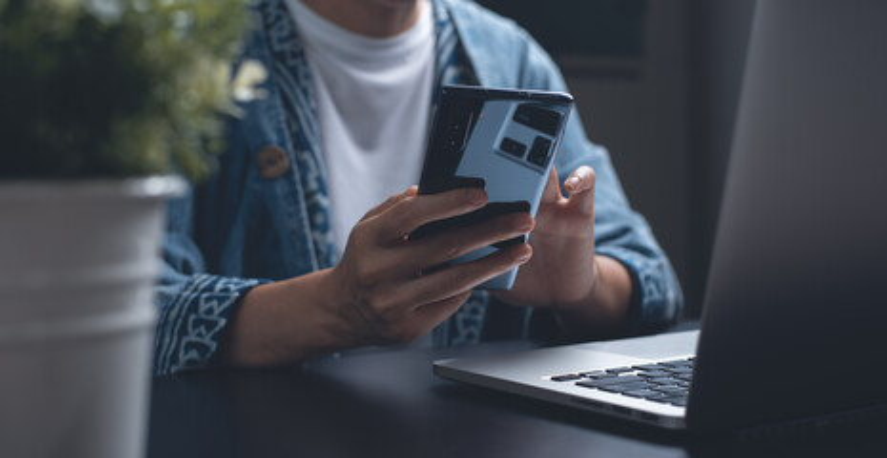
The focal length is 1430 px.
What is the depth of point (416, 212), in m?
0.867
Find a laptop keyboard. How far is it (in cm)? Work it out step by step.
Position in the image: (639, 380)
Opposite edges: (552, 378), (689, 382)
Span in pixels = √((689 - 552)² + (382 - 378)²) = 137 px
True span ≈ 7.8 cm
Distance from the camera = focal length · true span / span in pixels = 1430 · 7.8 / 137 = 81.4 cm
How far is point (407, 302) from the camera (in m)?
0.921
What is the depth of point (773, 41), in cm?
68.8
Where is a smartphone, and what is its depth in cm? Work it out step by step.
Position in the image: (493, 155)
Opposite edges: (456, 262), (515, 90)
Span in pixels = √((515 - 456)² + (262 - 90)²) = 182 px
True span ≈ 10.9 cm
Distance from the camera = focal length · true span / span in pixels = 1430 · 10.9 / 182 = 85.6 cm
